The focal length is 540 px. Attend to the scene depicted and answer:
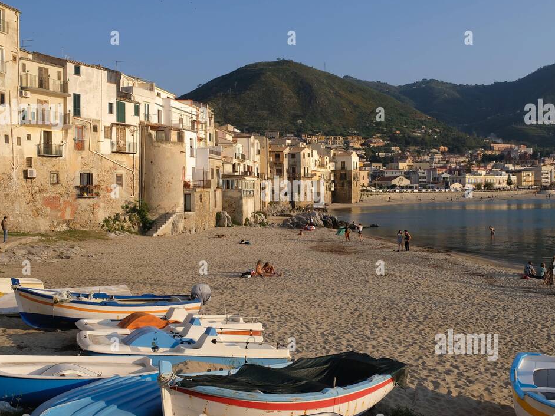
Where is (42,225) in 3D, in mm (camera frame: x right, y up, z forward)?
(-14364, -1076, 33308)

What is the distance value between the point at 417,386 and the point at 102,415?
614 centimetres

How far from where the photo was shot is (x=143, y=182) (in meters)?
39.6

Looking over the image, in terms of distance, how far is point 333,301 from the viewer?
61.8 ft

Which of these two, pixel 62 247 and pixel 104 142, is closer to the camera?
pixel 62 247

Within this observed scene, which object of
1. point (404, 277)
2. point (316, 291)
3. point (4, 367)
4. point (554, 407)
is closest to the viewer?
point (554, 407)

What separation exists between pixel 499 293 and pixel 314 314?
946cm

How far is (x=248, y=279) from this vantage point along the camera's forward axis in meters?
23.3

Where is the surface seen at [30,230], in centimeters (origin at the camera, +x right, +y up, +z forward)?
(-1478, -137, 3256)

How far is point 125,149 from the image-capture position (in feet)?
125

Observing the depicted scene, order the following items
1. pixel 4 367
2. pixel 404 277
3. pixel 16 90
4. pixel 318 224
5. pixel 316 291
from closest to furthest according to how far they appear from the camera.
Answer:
pixel 4 367 < pixel 316 291 < pixel 404 277 < pixel 16 90 < pixel 318 224

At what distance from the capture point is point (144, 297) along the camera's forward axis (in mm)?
15085

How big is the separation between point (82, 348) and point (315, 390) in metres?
5.15

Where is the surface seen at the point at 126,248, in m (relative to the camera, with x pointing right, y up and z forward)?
(-8.77, -2.36, 31.45)

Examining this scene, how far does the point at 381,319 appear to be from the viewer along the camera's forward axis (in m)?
16.3

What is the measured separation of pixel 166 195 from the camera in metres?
40.4

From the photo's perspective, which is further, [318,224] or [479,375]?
[318,224]

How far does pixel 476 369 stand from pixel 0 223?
1114 inches

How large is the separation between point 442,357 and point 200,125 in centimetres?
4359

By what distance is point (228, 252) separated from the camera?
32296 millimetres

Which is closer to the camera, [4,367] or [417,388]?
[4,367]

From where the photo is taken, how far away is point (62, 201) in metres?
34.4

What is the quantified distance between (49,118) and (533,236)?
136 ft
